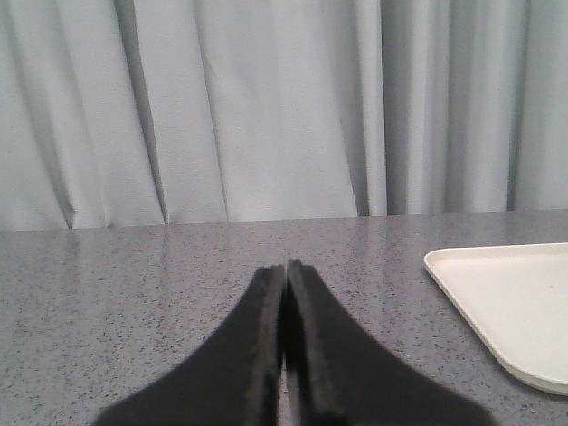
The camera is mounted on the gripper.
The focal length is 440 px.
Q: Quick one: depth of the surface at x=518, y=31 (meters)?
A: 0.596 m, roughly.
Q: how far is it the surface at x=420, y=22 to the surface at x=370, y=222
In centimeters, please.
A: Roughly 27.6 cm in a straight line.
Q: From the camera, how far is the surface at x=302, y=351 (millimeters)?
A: That's 81 mm.
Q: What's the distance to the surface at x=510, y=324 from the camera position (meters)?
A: The camera is 0.340 m from the surface at x=510, y=324.
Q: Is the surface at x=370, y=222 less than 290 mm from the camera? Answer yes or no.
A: No.
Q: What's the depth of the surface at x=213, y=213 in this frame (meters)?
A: Close to 0.643 m.
